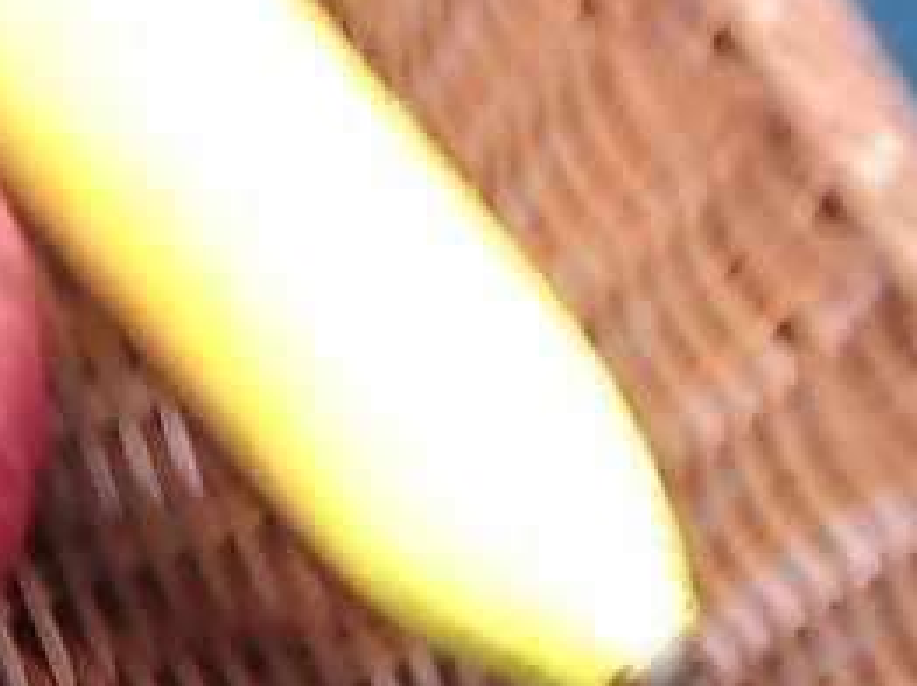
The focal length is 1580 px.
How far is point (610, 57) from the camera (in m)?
0.172
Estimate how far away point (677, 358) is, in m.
0.173
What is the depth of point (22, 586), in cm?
18.6
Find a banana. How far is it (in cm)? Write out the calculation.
Location: (348, 320)
Edge pixels: (108, 302), (376, 78)
Size in the image = sqrt((376 - 108)^2 + (302 - 78)^2) = 349 px
Actual size: about 3.7 cm
Distance from the camera = focal length * actual size / size in the image = 1580 * 3.7 / 349 = 16.8 cm
